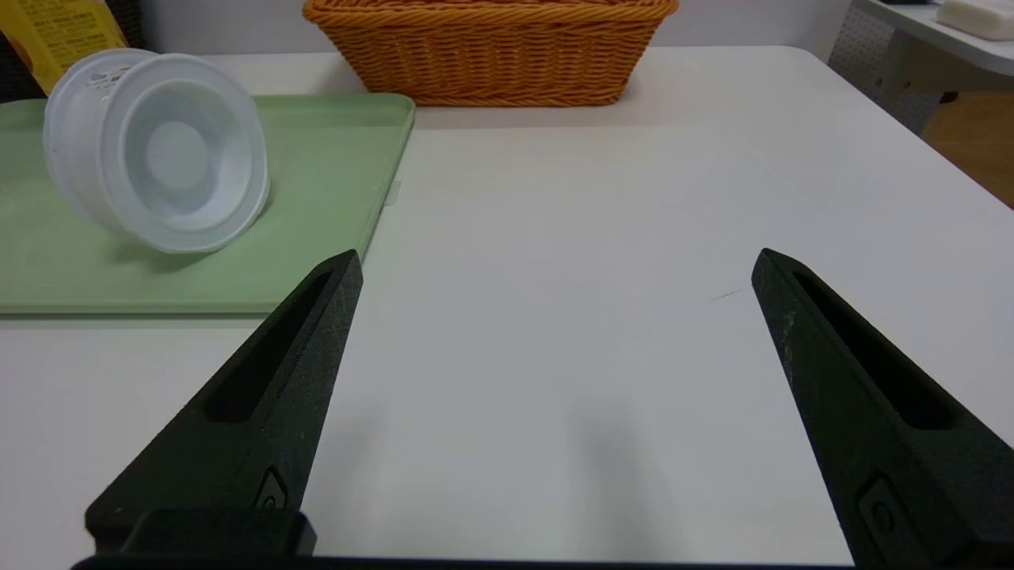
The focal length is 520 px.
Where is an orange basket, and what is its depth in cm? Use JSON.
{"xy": [452, 52], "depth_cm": 40.9}
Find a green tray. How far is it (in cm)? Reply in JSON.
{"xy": [75, 271], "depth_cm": 28.9}
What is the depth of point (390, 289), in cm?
27.5
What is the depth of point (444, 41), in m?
0.40
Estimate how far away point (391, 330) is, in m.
0.25
